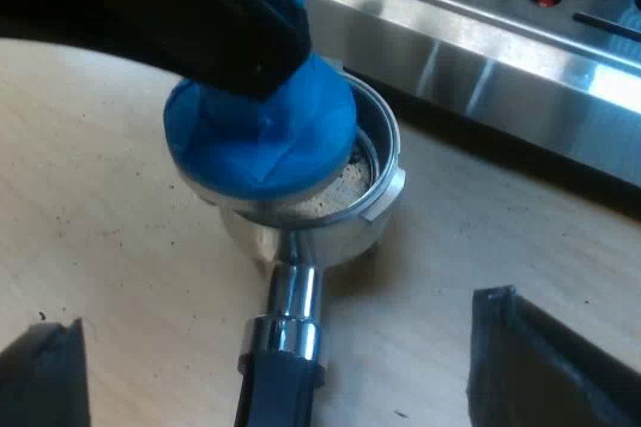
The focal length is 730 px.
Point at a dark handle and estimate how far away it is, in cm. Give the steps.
Pixel: (272, 426)
Edge pixels: (239, 407), (311, 419)
Apparent size = sqrt((311 - 239)**2 + (419 - 407)**2) = 73 px
Physical size ~ 2.0 cm
Distance from the camera = focal length * physical size / apparent size = 730 * 2.0 / 73 = 20.0 cm
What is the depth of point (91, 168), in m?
0.310
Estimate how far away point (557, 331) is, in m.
0.092
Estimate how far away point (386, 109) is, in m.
0.226
